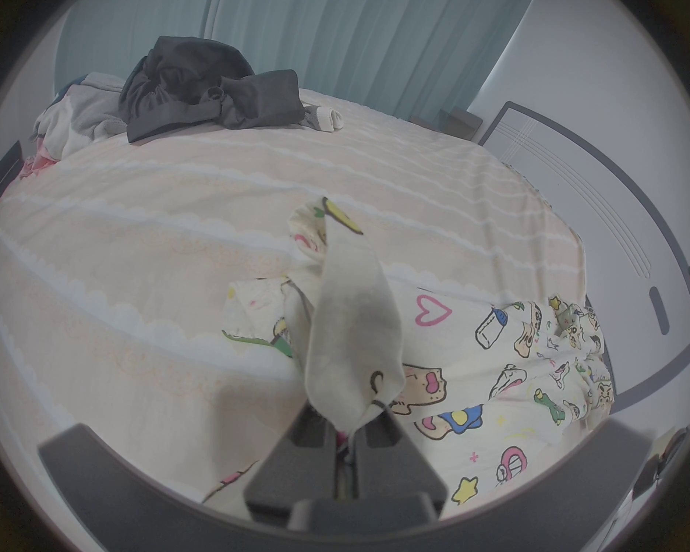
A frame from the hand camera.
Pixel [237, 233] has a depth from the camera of 5 in.
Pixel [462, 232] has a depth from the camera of 9 in.
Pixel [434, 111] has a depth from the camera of 41 in.
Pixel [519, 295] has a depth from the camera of 8 in.
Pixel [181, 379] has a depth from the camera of 3 in.
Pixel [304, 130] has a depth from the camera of 11 in.
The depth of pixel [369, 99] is 37 in.
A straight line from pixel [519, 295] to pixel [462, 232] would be 5 in long.
